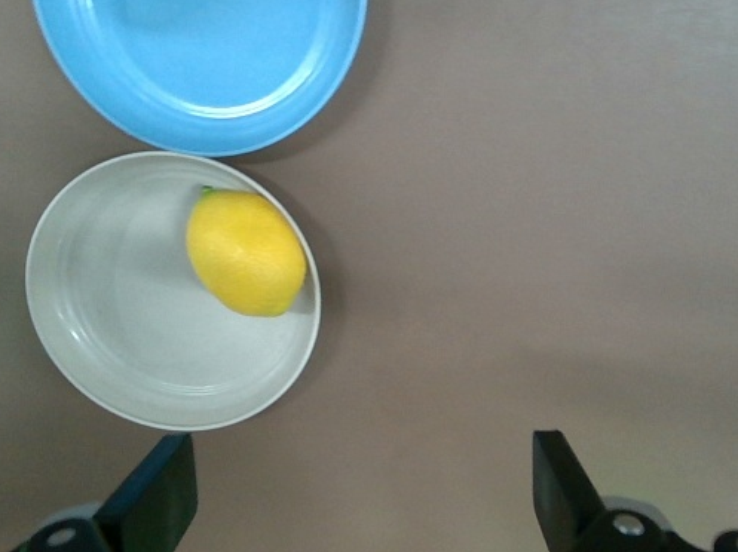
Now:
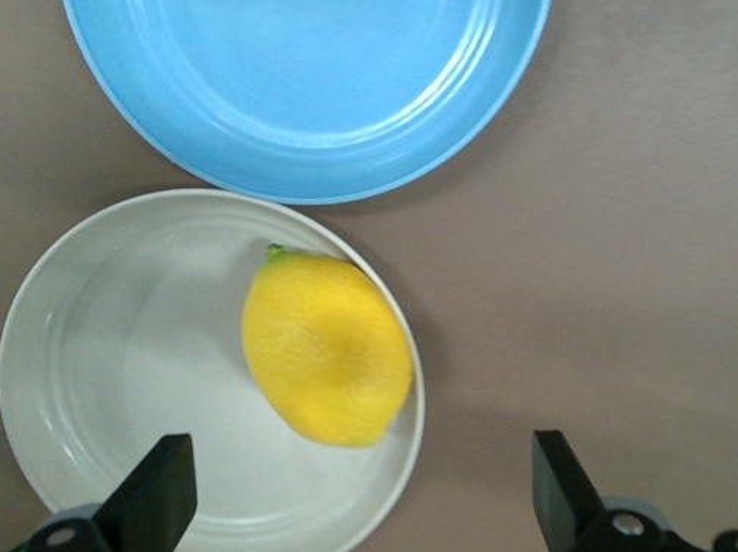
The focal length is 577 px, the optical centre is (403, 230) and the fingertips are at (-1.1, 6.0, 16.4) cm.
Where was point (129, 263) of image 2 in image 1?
[109, 208]
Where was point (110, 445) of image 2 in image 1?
[108, 339]
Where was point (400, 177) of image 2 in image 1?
[286, 129]
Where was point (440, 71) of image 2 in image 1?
[303, 59]
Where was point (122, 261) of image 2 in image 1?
[104, 208]
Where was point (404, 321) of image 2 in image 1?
[298, 230]
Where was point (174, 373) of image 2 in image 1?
[149, 284]
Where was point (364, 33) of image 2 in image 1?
[252, 38]
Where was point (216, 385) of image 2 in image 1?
[178, 290]
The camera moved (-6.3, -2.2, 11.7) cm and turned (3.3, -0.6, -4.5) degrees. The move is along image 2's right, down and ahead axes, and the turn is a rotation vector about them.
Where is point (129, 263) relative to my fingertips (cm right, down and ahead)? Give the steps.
Match in image 1: (109, 208)
Lens distortion: small
Without the rotation = (109, 208) rotated by (-3.3, 0.6, 4.5) degrees = (118, 219)
Parallax in y = 219 − 263 = -44 px
Pixels from centre = 219 − 230 = -11 px
Depth = (focal length × move down − pixels from centre × move ahead) ÷ parallax = (577 × (-2.2) − (-11) × 11.7) ÷ (-44) = (-1269.4 − (-128.7)) ÷ (-44) = -1140.7 ÷ (-44) = 25.9 cm
Right of the camera = (x − centre x) × depth ÷ focal length = (129 − 403) × 25.9 ÷ 577 = -12.3 cm
Down from the camera = (y − centre y) × depth ÷ focal length = (263 − 230) × 25.9 ÷ 577 = 1.5 cm
From the fingertips = (right, down, depth) − fingertips = (-12.3, 1.5, 25.9) − (-1.1, 6.0, 16.4) = (-11.2, -4.5, 9.5) cm
Is that point where the fingertips would close? no
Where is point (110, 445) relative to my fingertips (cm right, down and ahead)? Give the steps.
Match in image 1: (108, 339)
Lens distortion: small
Without the rotation = (108, 339) rotated by (-3.3, 0.6, 4.5) degrees = (103, 350)
Parallax in y = 350 − 445 = -95 px
Pixels from centre = 350 − 230 = 120 px
Depth = (focal length × move down − pixels from centre × move ahead) ÷ parallax = (577 × (-2.2) − 120 × 11.7) ÷ (-95) = (-1269.4 − 1404) ÷ (-95) = -2673.4 ÷ (-95) = 28.1 cm
Right of the camera ≈ -14.4 cm
Down from the camera ≈ 10.6 cm
From the fingertips = (right, down, depth) − fingertips = (-14.4, 10.6, 28.1) − (-1.1, 6.0, 16.4) = (-13.3, 4.6, 11.7) cm
Is that point where the fingertips would close? no
